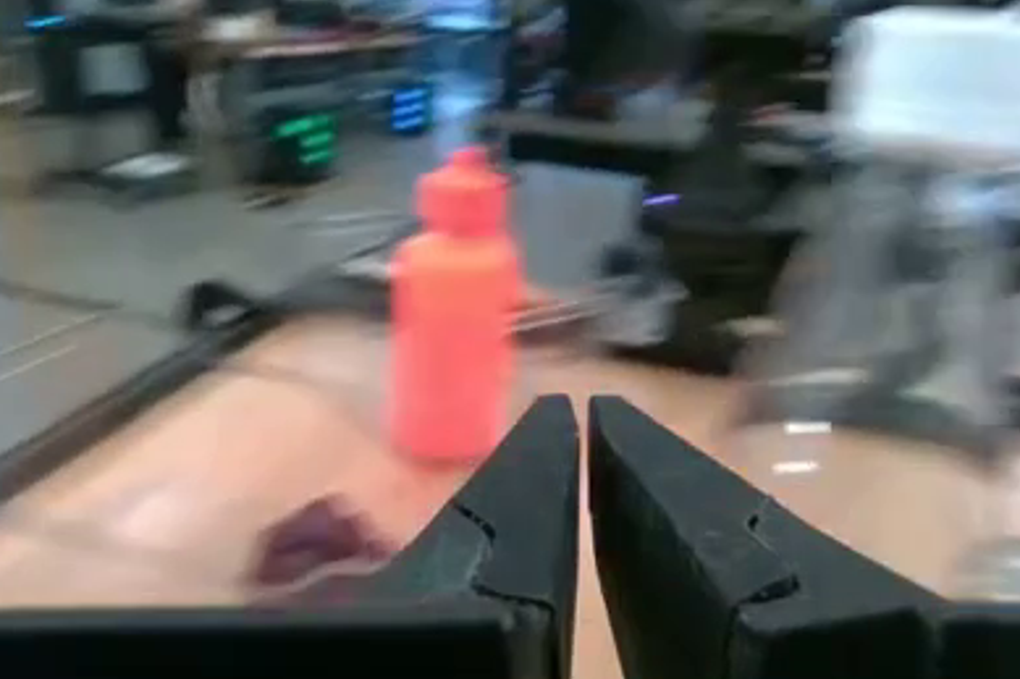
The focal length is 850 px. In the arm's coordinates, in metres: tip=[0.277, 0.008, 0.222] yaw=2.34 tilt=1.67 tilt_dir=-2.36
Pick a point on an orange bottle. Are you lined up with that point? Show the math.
Orange bottle: at (454, 308)
Where the gripper would land if it went straight down: below the image
Offset right in the image ≈ -0.033 m
Offset up in the image ≈ 0.398 m
Image right, in the arm's axes = (cos(yaw), sin(yaw)) = (cos(2.34), sin(2.34)) = (-0.696, 0.718)
Image up, in the arm's axes = (-sin(yaw), cos(yaw)) = (-0.718, -0.696)
Move = offset right × image right + offset up × image up = -0.033 × (-0.696, 0.718) + 0.398 × (-0.718, -0.696) = (-0.263, -0.301) m
Target = tip + move = (0.277, 0.008) + (-0.263, -0.301) = (0.014, -0.293) m
Distance to move = √((-0.263)² + (-0.301)²) = 0.400 m
Lined up (within 0.02 m)? 0.400 ≥ 0.02, so no
